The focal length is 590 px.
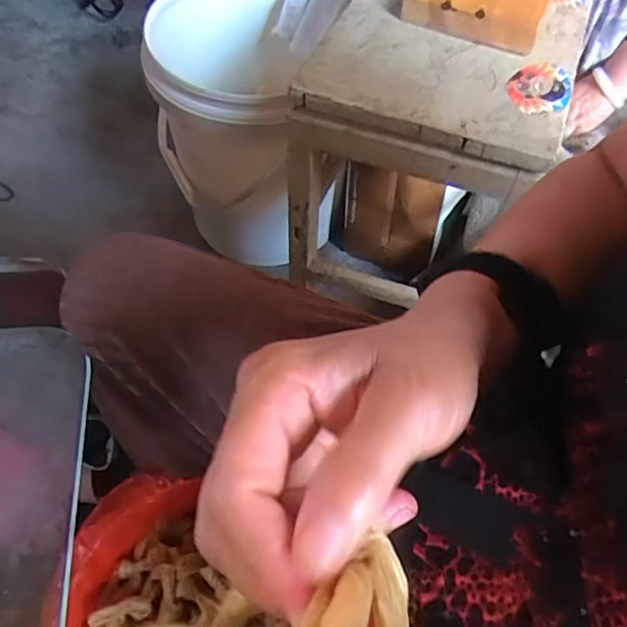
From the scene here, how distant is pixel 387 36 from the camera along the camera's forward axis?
598 mm

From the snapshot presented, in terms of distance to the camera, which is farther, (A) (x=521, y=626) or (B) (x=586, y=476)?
(A) (x=521, y=626)

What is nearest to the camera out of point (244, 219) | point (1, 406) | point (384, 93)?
point (1, 406)

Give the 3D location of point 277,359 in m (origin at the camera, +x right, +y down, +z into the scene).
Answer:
(-0.011, 0.014, 0.184)

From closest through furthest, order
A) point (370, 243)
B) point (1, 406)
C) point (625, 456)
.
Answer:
1. point (625, 456)
2. point (1, 406)
3. point (370, 243)

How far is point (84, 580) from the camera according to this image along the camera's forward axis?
501 millimetres

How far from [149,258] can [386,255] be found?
64.0 centimetres

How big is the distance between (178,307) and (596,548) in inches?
10.20

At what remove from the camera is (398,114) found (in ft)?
1.726

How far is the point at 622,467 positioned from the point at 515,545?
0.093 metres

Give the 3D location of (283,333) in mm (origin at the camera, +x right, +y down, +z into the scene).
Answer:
(-19, 13, 385)

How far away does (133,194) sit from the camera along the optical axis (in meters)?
1.020

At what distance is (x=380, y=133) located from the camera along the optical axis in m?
0.548

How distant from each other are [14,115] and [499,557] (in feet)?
3.907

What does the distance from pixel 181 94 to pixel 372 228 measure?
374 mm

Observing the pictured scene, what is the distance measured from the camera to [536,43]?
23.59 inches

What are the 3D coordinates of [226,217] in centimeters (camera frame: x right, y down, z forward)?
(-12.9, -14.2, 86.8)

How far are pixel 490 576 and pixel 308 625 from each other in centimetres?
19.0

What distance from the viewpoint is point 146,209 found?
3.332ft

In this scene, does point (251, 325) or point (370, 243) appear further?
point (370, 243)

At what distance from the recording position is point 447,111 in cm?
53.3

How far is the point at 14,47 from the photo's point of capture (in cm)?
115.5

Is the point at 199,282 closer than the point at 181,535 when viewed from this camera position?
Yes
